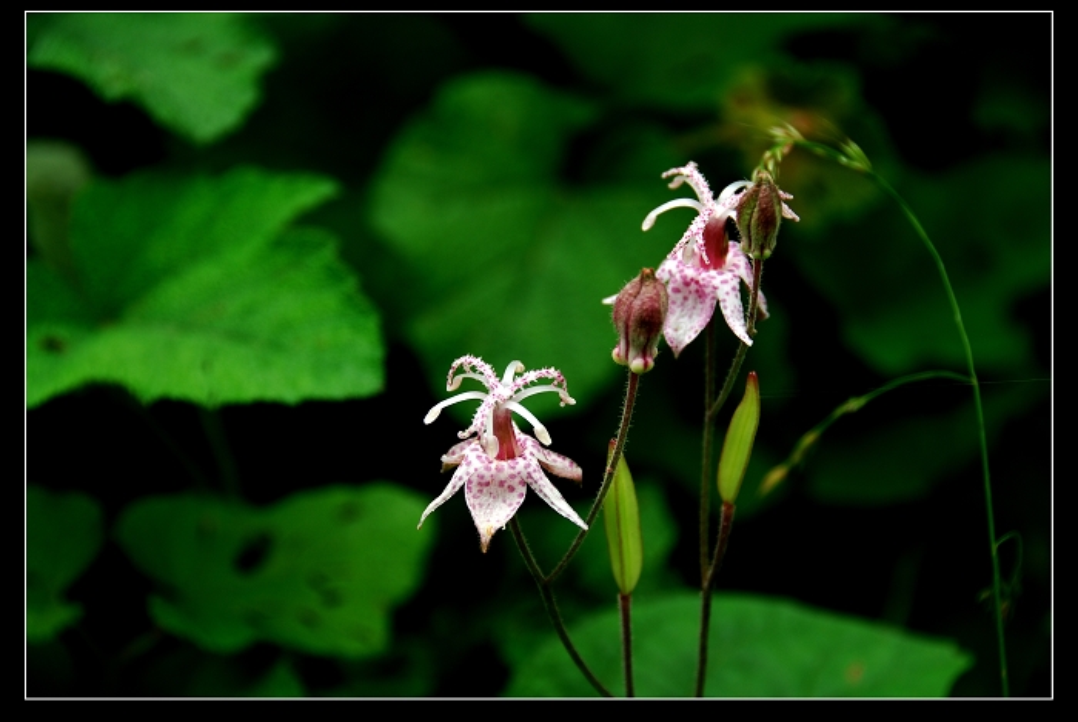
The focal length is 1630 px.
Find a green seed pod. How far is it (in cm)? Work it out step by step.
Pixel: (622, 528)
Edge pixels: (613, 442), (629, 593)
Apparent span = sqrt((629 - 613)**2 + (593 - 442)**2) = 152 px
Physical span ~ 2.5 cm
Distance from the camera = focal length * physical span / apparent span = 1630 * 2.5 / 152 = 26.8 cm
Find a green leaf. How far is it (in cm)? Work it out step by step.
Pixel: (746, 653)
Edge pixels: (533, 653), (967, 658)
Apparent span = sqrt((967 - 533)**2 + (658 - 653)**2) = 434 px
Physical span ~ 9.9 cm
Distance from the camera = focal length * physical span / apparent span = 1630 * 9.9 / 434 = 37.2 cm
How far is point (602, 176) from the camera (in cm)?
47.5
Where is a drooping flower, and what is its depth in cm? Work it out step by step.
Pixel: (502, 447)
Edge pixels: (485, 362), (485, 550)
Apparent span = 550 - 362 = 188 px
Physical span ~ 2.9 cm
Distance from the camera = focal length * physical span / apparent span = 1630 * 2.9 / 188 = 25.1 cm
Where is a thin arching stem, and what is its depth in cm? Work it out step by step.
Pixel: (604, 476)
Edge pixels: (549, 584), (639, 377)
Apparent span = sqrt((639 - 549)**2 + (584 - 377)**2) = 226 px
Physical span ~ 3.5 cm
Distance from the camera = focal length * physical span / apparent span = 1630 * 3.5 / 226 = 25.2 cm
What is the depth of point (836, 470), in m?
0.48
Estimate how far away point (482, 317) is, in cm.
43.5
